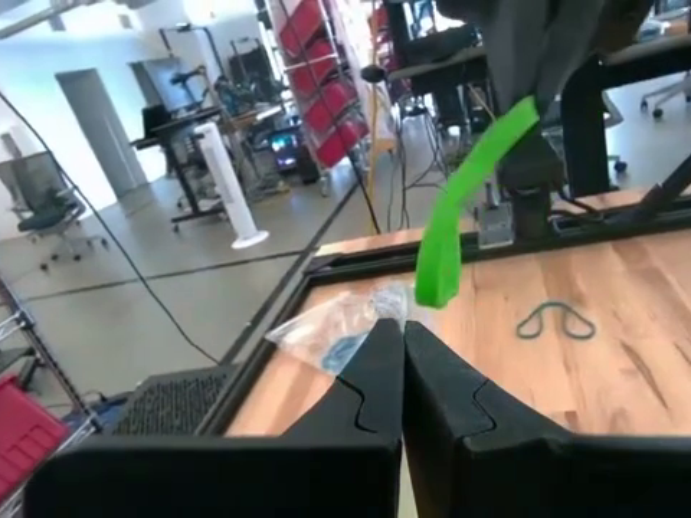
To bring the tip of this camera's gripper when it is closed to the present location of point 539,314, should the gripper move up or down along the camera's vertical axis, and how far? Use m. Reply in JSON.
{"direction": "down", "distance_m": 0.045}

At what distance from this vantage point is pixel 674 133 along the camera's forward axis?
3047 mm

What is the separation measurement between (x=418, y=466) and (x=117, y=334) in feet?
10.10

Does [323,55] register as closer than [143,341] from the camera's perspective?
No

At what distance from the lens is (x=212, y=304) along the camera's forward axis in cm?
279.7

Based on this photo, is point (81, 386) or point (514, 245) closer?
point (514, 245)

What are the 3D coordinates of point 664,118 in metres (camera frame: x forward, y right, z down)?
(3.392, 2.386, -1.051)

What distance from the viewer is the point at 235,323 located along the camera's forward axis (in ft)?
8.17

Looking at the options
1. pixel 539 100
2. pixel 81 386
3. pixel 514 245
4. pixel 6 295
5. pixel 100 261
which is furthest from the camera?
pixel 100 261

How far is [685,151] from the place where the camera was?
2.71m

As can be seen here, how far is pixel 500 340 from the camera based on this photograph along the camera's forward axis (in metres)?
0.52

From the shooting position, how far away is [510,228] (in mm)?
719

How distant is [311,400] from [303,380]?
1.71 inches

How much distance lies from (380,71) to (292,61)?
287.0 cm

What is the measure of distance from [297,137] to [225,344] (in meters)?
2.95

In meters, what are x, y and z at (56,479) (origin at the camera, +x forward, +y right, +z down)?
(0.035, -0.022, 0.017)

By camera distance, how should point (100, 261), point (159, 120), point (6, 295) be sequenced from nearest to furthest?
point (6, 295) < point (159, 120) < point (100, 261)

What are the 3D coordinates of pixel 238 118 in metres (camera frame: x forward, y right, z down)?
(4.590, -1.043, -1.370)

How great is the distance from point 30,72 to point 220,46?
192.2 centimetres

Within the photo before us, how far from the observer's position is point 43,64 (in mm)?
4856

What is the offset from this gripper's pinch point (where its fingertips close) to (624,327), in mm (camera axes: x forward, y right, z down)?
(368, 279, 52)

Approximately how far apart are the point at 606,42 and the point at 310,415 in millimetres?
174

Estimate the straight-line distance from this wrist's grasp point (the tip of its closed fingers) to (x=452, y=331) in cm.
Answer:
47.4

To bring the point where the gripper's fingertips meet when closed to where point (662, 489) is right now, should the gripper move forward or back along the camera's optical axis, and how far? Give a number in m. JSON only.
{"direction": "back", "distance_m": 0.074}

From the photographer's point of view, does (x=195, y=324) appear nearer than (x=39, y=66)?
Yes

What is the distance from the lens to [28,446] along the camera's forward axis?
111.4 cm

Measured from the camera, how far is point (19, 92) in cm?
478.5
